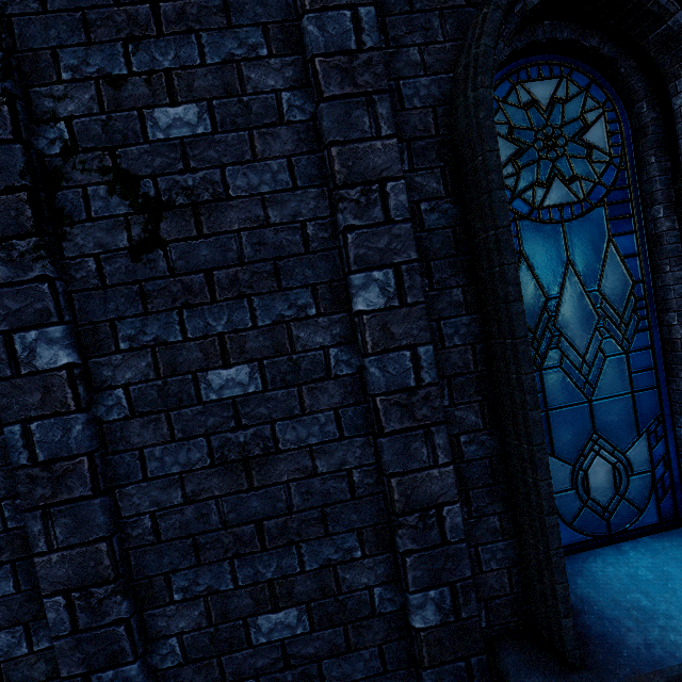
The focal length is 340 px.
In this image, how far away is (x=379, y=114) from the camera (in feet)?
6.38

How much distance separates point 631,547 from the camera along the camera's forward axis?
8.57ft

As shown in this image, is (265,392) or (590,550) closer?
(265,392)

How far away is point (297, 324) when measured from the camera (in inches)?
79.1

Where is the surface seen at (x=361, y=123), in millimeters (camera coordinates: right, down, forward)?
(118, -1238, 1938)

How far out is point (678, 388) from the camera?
260 centimetres

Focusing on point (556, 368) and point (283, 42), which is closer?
point (283, 42)

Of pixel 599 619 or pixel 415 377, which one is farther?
pixel 599 619

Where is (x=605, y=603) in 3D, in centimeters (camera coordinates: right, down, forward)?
(174, 173, 225)

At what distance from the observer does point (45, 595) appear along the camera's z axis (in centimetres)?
188

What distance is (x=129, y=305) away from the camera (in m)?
1.93

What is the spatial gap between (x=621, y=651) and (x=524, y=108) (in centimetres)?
355

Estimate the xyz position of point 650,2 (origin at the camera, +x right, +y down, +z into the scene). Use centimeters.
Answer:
(189, -207, 208)

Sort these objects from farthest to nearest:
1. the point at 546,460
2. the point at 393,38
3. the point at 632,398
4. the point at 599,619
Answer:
1. the point at 632,398
2. the point at 599,619
3. the point at 393,38
4. the point at 546,460

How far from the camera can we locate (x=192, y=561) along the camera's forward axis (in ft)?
6.57

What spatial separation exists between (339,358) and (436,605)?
1609mm

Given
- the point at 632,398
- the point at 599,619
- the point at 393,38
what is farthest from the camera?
the point at 632,398

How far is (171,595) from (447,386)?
205 cm

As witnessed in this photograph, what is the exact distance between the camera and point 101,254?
6.26ft

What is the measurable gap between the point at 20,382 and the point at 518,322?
2.69m

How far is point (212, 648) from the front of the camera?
2.03 metres

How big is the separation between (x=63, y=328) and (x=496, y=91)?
10.6 ft

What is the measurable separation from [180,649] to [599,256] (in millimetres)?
3847
